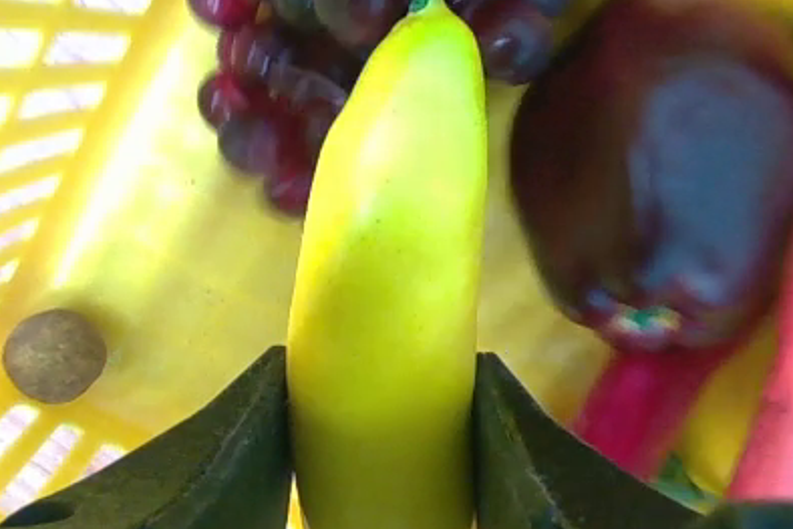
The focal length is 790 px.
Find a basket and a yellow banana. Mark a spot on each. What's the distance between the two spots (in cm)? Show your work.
Basket: pixel (3, 157), depth ≈ 17.2 cm
Yellow banana: pixel (381, 334), depth ≈ 10.8 cm
Difference across the image ≈ 9.3 cm
Depth difference = 17.2 - 10.8 = 6.4 cm
Total distance = sqrt(difference across the image^2 + depth difference^2) = sqrt(9.3^2 + 6.4^2) = 11.3 cm
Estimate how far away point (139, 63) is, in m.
0.213
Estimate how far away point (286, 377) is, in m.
0.127
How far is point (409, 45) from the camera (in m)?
0.106
